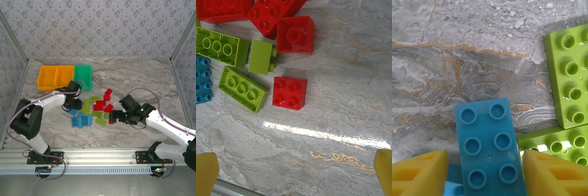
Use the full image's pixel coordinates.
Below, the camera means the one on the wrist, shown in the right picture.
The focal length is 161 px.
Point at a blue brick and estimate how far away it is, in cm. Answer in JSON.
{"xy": [489, 143], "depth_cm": 8.5}
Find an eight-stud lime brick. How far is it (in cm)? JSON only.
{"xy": [578, 78], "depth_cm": 10.3}
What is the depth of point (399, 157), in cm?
11.4
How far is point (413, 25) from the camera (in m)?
0.099
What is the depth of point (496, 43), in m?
0.104
